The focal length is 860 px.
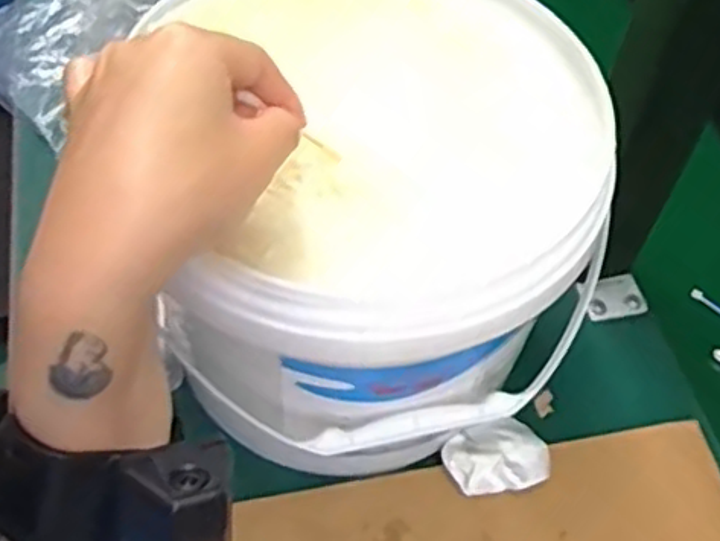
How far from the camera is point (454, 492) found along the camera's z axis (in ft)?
1.528

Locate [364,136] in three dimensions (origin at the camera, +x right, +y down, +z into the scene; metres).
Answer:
(0.002, -0.062, 0.400)

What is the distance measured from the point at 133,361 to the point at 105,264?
35mm

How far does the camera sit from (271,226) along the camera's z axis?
369mm

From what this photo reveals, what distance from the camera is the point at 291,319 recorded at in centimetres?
33.3

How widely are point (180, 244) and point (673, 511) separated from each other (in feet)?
1.046

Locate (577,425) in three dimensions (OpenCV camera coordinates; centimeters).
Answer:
(12.6, 8.9, 49.8)

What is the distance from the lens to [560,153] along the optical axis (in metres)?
0.374

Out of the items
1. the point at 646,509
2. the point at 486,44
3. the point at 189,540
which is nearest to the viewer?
the point at 189,540

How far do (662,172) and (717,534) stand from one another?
0.194 meters

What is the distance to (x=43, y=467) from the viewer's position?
0.278m

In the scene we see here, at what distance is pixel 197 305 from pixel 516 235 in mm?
131

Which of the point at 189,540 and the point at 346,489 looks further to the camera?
the point at 346,489

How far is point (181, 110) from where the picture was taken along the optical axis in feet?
0.924

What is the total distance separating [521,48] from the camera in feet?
1.347

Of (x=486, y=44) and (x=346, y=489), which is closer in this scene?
(x=486, y=44)

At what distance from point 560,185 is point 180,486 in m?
0.201

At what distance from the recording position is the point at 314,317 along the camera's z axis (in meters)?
0.333

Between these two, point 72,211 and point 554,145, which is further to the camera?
point 554,145

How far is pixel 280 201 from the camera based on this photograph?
38.1 cm

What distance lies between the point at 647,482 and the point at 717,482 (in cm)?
3.8

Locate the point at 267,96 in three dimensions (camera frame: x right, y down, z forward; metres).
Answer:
(-0.036, -0.068, 0.337)

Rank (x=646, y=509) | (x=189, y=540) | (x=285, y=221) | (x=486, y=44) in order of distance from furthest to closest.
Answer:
(x=646, y=509) > (x=486, y=44) > (x=285, y=221) > (x=189, y=540)
